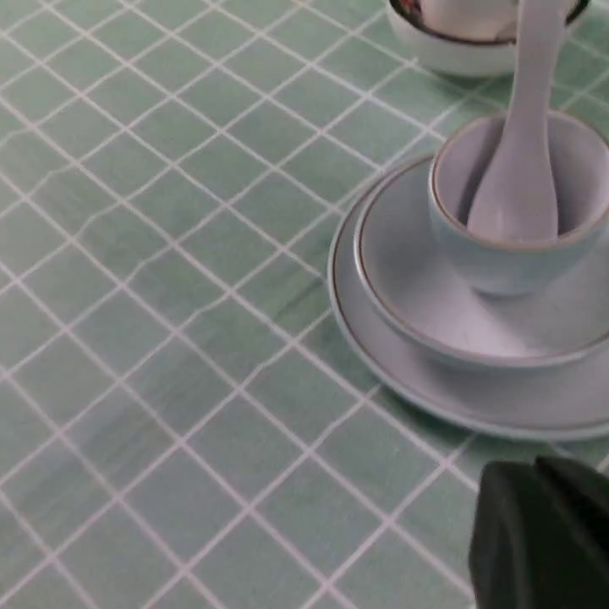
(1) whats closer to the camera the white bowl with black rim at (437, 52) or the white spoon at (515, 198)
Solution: The white spoon is nearer.
